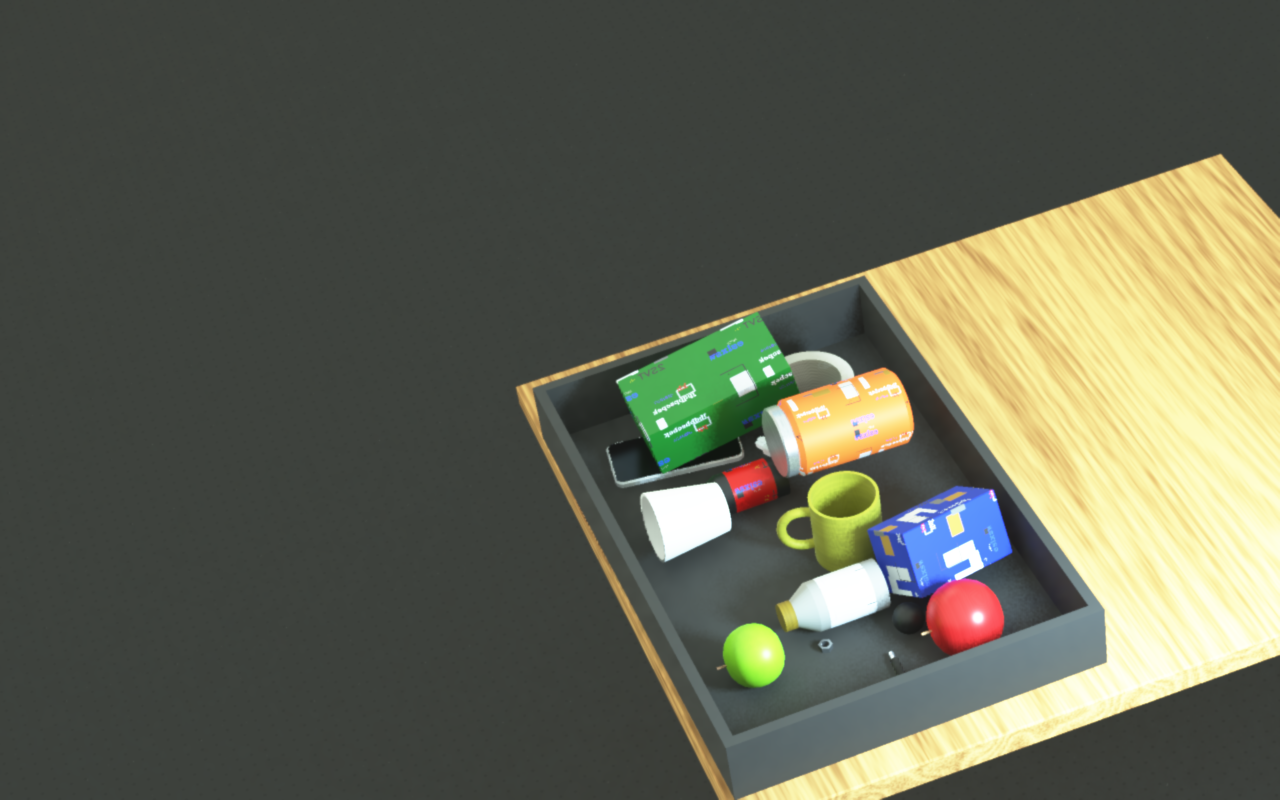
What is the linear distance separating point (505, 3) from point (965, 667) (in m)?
2.752

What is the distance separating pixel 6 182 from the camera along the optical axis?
516.6 centimetres

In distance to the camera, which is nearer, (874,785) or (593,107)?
(874,785)

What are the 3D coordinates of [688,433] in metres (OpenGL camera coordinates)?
(0.052, -0.036, -3.179)

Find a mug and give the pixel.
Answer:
[838, 519]

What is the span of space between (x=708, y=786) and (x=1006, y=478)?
38.15 inches

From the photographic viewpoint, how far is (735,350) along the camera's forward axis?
3.204 m

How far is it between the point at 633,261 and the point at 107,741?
120.0cm

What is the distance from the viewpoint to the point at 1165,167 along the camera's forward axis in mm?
4736

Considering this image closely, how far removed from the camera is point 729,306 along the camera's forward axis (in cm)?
462.3

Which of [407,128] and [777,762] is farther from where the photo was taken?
[407,128]

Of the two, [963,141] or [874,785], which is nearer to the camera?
[874,785]

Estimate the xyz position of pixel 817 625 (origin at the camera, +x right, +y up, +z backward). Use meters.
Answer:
(0.180, -0.229, -2.996)

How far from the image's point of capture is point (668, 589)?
122.03 inches

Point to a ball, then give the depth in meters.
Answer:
(908, 618), 2.979 meters

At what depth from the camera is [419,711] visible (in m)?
4.049

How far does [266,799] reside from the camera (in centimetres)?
396.4

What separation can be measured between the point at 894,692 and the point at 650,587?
0.292 meters

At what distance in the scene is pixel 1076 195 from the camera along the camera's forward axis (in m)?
4.714
